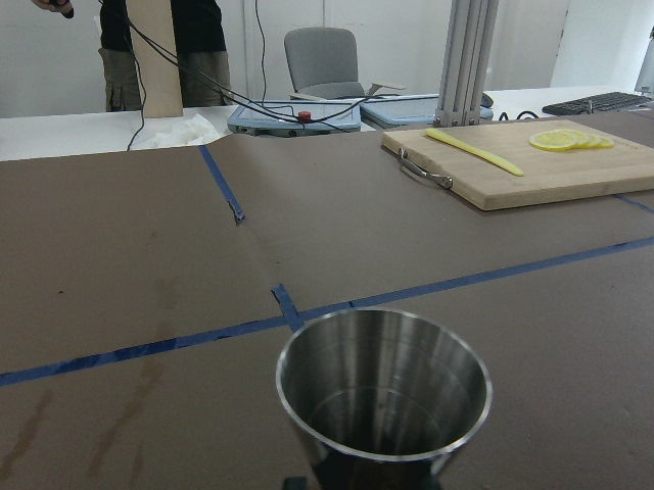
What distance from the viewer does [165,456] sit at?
0.728 ft

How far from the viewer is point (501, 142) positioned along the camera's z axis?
627 millimetres

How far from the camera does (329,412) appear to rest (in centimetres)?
18.2

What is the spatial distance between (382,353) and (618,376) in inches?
7.02

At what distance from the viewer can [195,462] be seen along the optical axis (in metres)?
0.219

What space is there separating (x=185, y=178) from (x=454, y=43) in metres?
0.427

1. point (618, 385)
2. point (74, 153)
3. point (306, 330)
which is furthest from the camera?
point (74, 153)

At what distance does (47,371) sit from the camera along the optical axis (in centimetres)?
26.8

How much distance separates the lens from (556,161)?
56.6 cm

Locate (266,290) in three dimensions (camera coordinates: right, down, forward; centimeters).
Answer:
(-4.4, 3.1, 34.4)

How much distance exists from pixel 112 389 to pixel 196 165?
1.184 feet

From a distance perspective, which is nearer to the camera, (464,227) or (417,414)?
(417,414)

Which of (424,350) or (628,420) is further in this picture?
(628,420)

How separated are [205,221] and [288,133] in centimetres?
63.9

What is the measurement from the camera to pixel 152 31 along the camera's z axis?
1.083 meters

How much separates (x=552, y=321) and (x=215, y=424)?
22.8cm

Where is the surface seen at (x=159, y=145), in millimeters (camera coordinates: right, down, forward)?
(-328, -200, 929)

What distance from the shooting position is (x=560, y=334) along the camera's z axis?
1.012ft

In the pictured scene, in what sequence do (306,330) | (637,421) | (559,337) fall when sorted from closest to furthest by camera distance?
1. (306,330)
2. (637,421)
3. (559,337)

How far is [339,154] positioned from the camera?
2.037ft

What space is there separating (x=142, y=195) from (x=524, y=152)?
0.454 m

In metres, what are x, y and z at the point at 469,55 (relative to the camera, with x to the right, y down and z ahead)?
(0.206, -0.280, 0.691)

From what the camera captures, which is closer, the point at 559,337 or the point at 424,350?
the point at 424,350
